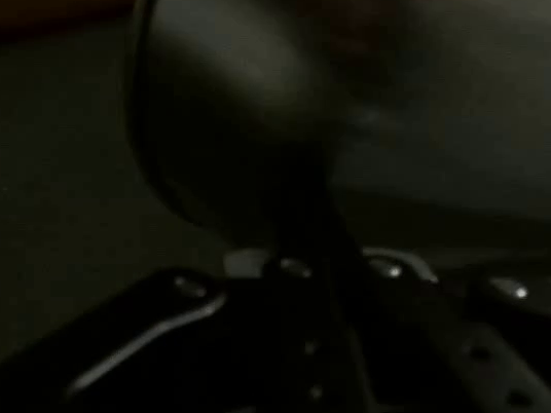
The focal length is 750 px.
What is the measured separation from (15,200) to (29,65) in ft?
0.60

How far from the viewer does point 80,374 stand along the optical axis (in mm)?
97

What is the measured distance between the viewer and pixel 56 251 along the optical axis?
0.88m

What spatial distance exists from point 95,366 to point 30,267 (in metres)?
0.81

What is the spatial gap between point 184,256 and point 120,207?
100mm

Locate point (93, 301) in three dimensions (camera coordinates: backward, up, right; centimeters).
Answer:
(-87.3, -11.2, -21.4)

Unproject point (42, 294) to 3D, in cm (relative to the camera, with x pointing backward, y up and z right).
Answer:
(-85.9, -10.4, -27.1)

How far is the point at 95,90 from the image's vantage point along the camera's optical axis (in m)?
0.95

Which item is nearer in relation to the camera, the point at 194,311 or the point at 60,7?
the point at 194,311

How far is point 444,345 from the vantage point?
0.10m

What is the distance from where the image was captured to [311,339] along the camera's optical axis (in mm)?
103

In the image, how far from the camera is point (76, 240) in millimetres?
892

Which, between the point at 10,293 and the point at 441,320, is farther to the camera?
the point at 10,293

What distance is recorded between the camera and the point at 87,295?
2.869 ft

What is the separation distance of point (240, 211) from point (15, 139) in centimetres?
80.6

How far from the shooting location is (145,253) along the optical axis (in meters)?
0.91
